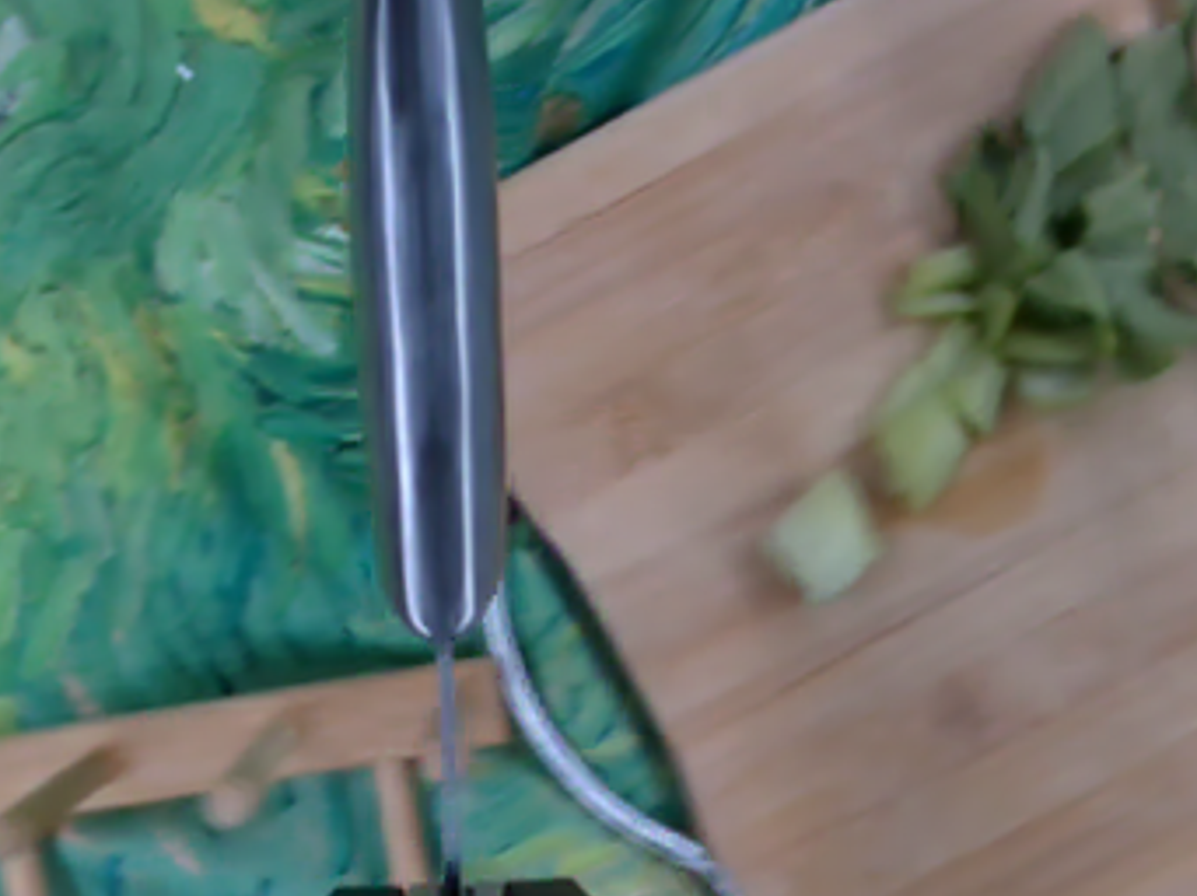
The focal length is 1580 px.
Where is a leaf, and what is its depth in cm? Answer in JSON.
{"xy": [824, 544], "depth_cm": 37.9}
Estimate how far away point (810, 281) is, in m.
0.381
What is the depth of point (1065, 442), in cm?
37.9
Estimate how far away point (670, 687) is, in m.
0.384
